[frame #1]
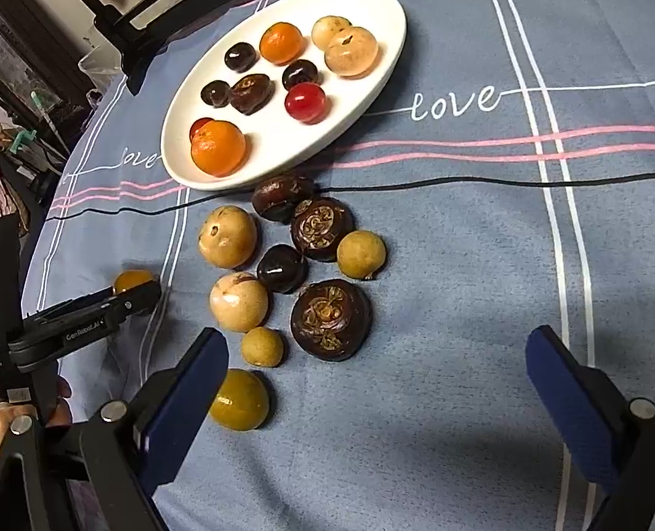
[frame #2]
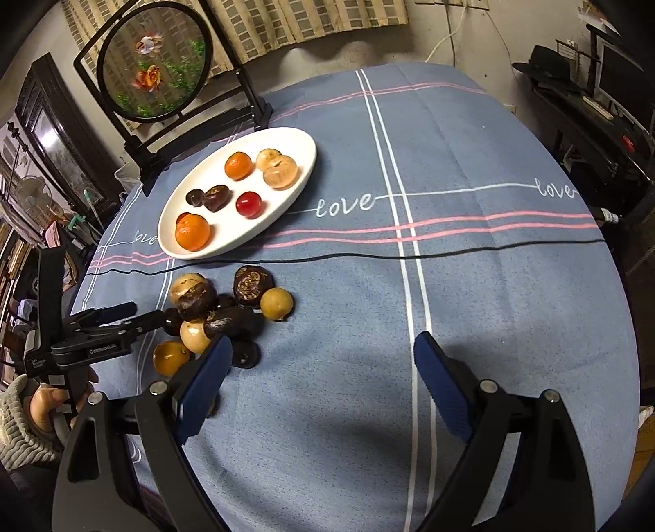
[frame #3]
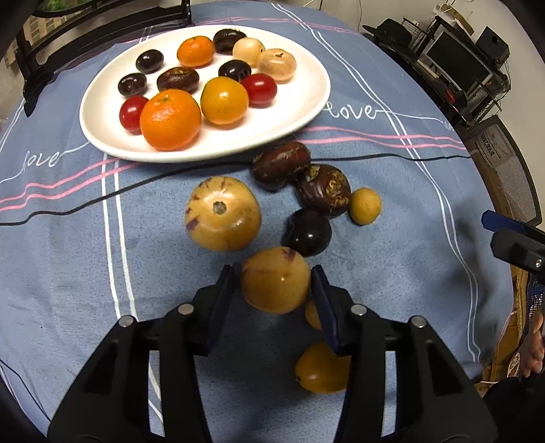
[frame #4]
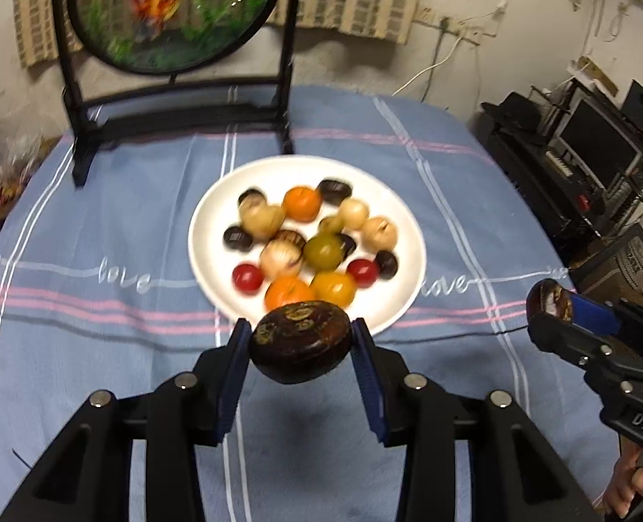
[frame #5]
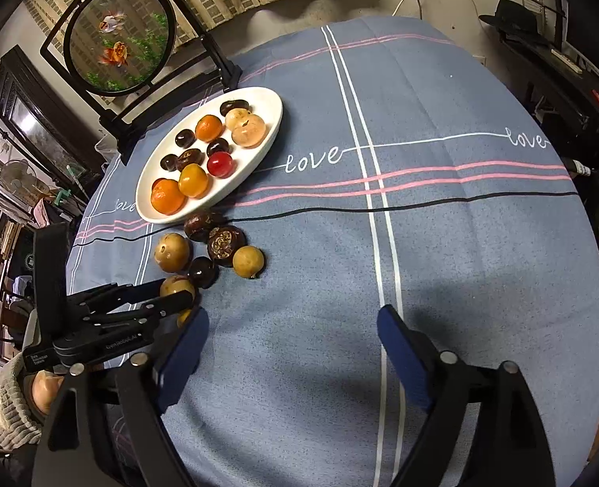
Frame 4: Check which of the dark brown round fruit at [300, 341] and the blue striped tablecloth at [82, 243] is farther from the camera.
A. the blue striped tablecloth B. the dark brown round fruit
A
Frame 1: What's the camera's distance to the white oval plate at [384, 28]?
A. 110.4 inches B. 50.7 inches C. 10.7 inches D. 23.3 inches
C
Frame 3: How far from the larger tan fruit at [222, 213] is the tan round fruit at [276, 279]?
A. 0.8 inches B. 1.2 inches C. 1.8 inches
C
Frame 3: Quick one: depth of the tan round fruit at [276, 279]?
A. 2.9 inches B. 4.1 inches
B
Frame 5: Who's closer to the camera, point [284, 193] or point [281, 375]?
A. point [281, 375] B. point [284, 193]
A
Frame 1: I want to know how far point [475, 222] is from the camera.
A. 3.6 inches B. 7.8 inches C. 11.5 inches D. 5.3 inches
B
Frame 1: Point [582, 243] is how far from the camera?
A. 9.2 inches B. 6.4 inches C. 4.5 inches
B
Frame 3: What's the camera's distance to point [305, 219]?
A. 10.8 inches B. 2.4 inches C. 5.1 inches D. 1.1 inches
C
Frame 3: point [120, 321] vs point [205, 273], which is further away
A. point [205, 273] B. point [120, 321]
A
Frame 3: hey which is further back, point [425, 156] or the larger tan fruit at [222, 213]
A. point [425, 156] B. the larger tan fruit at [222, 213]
A
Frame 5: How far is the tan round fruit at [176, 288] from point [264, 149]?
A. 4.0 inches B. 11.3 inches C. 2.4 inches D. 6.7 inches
D
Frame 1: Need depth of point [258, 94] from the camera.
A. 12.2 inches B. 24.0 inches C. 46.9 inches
A
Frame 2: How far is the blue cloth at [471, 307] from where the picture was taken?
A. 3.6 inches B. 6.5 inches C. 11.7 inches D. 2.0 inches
B
